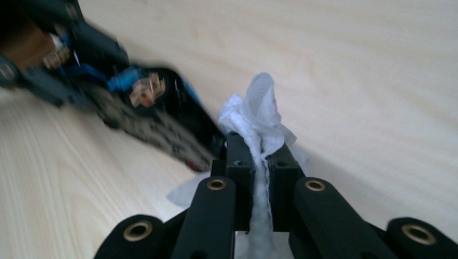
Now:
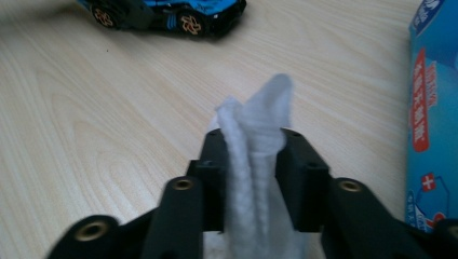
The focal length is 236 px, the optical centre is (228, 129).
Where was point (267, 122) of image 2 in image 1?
moved
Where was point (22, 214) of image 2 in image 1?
out of view
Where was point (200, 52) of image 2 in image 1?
hidden
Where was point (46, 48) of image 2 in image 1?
[68, 130]
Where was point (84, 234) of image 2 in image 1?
on the gripper
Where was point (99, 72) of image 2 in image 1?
[121, 163]
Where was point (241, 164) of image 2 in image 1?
moved
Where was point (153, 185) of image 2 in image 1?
out of view
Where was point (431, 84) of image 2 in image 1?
out of view
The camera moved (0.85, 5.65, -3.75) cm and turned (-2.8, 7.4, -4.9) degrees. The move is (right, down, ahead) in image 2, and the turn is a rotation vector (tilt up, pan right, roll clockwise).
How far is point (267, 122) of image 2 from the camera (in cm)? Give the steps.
In image 1: it moved, so can't triangulate
Depth ≈ 9.6 cm
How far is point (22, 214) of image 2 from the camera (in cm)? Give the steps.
In image 1: out of view, so can't triangulate
Depth ≈ 13.6 cm
